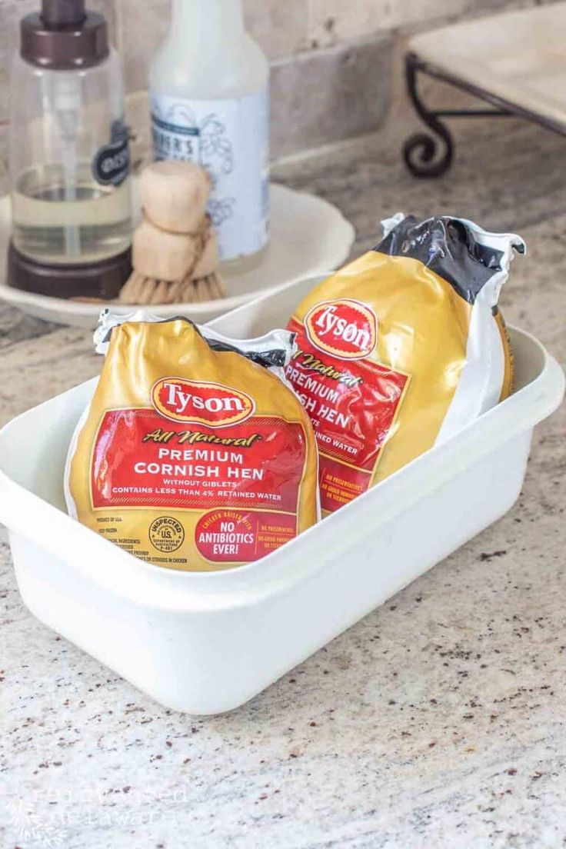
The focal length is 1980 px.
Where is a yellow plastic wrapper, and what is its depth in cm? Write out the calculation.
Pixel: (401, 349)
Edge pixels: (321, 504), (474, 224)
Size in pixels = √((474 − 321)² + (504 − 224)²) = 319 px
Actual size ≈ 19.3 cm
Distance from the camera = focal length × actual size / size in pixels = 1980 × 19.3 / 319 = 119.8 cm
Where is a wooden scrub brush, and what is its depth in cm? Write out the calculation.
Pixel: (174, 239)
Edge pixels: (171, 302), (175, 161)
Size in pixels = √((175 − 171)² + (302 − 161)²) = 141 px
Actual size ≈ 10.5 cm
Distance from the camera = focal length × actual size / size in pixels = 1980 × 10.5 / 141 = 147.4 cm
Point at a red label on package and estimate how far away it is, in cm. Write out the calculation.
Pixel: (204, 475)
Edge pixels: (94, 450), (297, 497)
Size in pixels = √((297 − 94)² + (497 − 450)²) = 208 px
Actual size ≈ 11.8 cm
Distance from the camera = focal length × actual size / size in pixels = 1980 × 11.8 / 208 = 112.3 cm
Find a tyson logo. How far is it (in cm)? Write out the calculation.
Pixel: (200, 402)
Edge pixels: (151, 394), (254, 410)
Size in pixels = √((254 − 151)² + (410 − 394)²) = 104 px
Actual size ≈ 5.9 cm
Distance from the camera = focal length × actual size / size in pixels = 1980 × 5.9 / 104 = 112.3 cm
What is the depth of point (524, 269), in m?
1.647
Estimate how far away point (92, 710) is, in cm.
112.6
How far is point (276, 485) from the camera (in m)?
1.126
